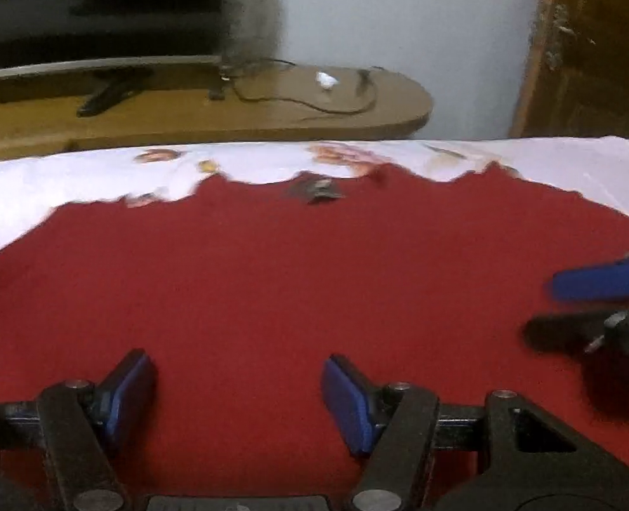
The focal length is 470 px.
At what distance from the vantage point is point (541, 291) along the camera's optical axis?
19.9 cm

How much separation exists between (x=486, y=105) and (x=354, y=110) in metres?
0.73

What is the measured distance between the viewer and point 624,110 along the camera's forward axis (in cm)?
137.8

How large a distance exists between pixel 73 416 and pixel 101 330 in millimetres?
77

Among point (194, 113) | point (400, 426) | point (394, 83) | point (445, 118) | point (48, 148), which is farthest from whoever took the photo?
point (445, 118)

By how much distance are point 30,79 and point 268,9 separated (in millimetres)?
548

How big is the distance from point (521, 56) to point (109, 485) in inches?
60.15

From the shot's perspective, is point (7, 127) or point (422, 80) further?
point (422, 80)

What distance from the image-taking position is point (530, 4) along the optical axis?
3.879 ft

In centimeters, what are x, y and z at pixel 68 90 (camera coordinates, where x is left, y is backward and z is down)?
(38.3, -65.1, -26.6)

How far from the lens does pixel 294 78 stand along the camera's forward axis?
0.88 metres

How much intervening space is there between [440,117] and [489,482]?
4.375ft

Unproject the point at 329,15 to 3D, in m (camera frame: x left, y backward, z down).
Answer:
(-0.050, -1.007, -0.555)

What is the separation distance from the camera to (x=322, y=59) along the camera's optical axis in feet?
3.49

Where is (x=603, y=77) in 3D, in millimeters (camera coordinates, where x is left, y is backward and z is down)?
(-966, -1263, -563)

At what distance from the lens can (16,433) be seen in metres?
0.08

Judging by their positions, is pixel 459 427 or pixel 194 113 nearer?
pixel 459 427

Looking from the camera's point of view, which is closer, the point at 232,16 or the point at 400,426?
the point at 400,426

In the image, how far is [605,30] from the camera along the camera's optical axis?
116.6 centimetres

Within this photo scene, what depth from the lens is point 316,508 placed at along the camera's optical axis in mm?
62

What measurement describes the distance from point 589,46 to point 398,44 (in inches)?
25.84

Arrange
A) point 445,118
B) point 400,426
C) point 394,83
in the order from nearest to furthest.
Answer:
point 400,426 → point 394,83 → point 445,118

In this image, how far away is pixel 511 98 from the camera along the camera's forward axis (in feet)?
4.40
